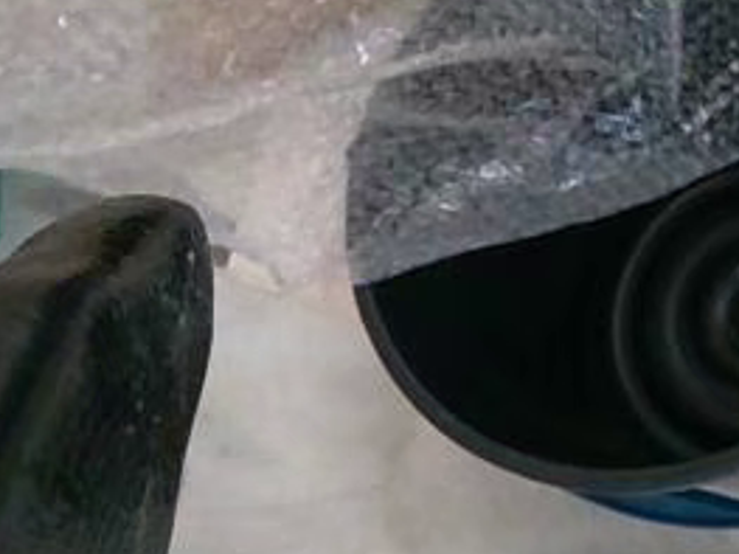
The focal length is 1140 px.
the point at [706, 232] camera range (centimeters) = 72.9
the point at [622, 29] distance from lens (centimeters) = 46.2
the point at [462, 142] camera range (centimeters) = 44.7
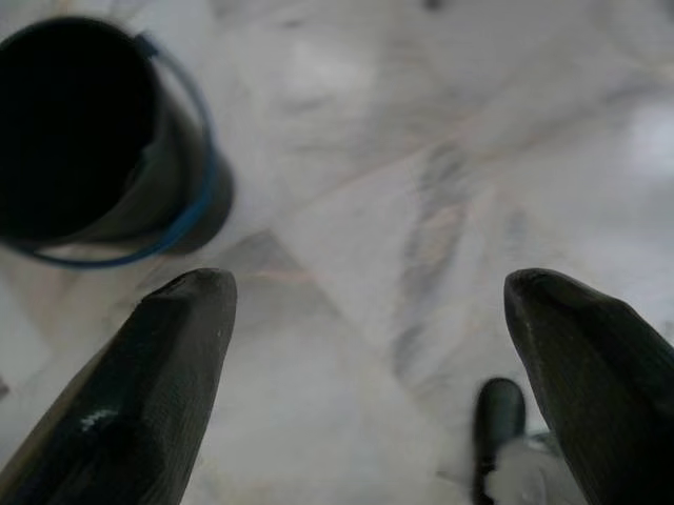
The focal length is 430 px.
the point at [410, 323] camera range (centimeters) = 66.1
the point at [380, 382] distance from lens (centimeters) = 65.7
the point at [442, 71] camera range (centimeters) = 77.1
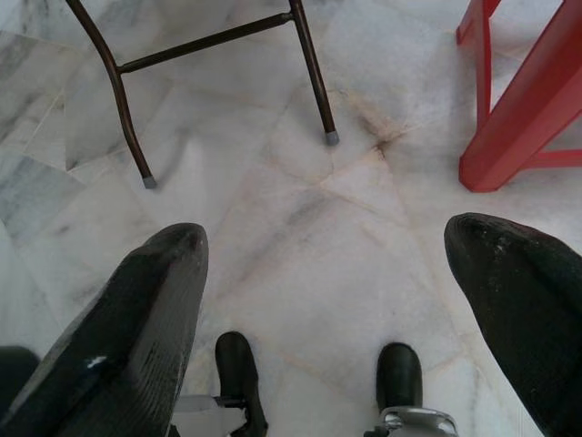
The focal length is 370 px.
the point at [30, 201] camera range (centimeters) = 90.2
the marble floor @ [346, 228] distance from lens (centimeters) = 68.3
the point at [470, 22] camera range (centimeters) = 65.8
